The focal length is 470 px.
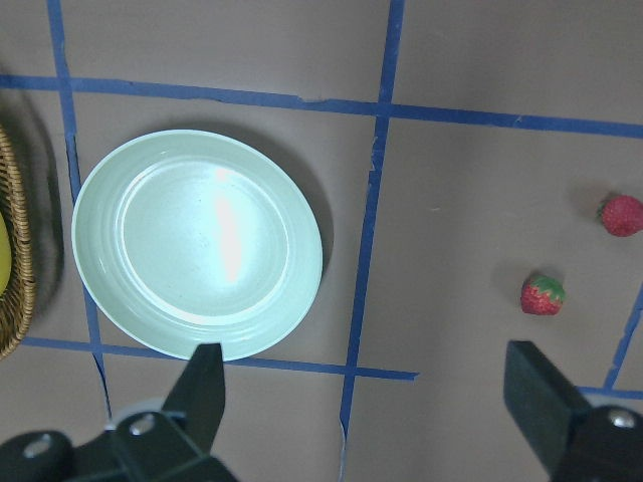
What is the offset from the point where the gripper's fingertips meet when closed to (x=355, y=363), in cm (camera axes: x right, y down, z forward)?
(1.2, 7.5, 27.2)

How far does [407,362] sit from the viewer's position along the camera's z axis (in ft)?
1.407

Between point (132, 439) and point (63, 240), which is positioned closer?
point (132, 439)

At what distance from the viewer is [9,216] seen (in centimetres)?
36.5

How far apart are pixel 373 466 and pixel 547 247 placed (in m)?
0.279

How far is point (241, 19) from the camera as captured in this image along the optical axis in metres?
0.326

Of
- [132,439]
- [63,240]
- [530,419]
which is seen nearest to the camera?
[132,439]

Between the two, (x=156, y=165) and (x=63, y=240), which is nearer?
(x=156, y=165)

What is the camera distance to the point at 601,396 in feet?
1.430

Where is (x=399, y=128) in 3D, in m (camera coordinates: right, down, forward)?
(0.052, -0.084, 0.350)

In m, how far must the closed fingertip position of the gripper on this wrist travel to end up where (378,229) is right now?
0.229

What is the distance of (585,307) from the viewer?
1.319 feet

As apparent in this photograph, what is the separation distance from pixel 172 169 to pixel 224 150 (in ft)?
0.158

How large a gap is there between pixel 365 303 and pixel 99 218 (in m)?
0.227

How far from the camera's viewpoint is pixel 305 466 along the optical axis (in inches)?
18.98

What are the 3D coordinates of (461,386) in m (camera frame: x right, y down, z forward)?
(0.123, 0.136, 0.437)

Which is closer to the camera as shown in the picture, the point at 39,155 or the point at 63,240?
the point at 39,155

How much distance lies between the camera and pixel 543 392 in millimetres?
118

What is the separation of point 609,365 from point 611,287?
8.0 centimetres

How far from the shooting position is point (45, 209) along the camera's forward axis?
0.385 meters

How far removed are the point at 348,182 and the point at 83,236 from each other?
0.213 metres

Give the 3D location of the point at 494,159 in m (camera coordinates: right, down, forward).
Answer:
(0.126, -0.061, 0.357)

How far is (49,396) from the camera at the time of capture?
1.508 ft

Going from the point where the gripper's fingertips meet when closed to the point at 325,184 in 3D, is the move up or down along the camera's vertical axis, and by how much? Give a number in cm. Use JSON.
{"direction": "up", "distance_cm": 8.2}

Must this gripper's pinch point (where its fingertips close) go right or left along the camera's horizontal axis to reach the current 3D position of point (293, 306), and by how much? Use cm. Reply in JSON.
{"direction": "left", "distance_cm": 4.1}

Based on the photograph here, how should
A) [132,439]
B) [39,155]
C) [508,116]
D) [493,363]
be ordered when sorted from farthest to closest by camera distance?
[493,363] > [39,155] > [508,116] > [132,439]
